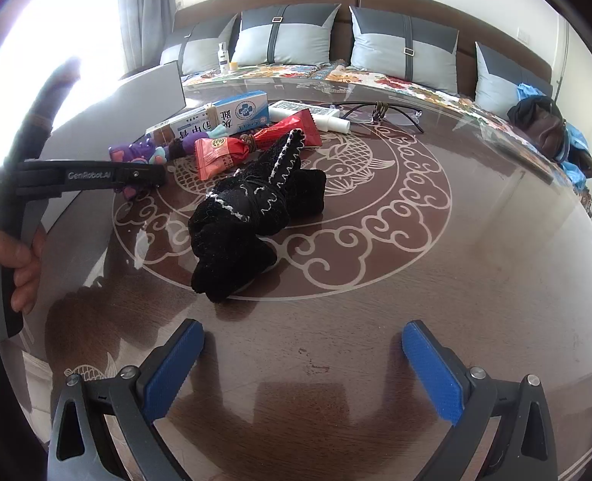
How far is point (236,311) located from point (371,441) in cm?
9.6 centimeters

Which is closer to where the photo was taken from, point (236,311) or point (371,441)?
Point (371,441)

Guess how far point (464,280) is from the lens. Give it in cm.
12.6 centimeters

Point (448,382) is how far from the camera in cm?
5.7 centimeters

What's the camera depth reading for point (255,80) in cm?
45.8 centimeters

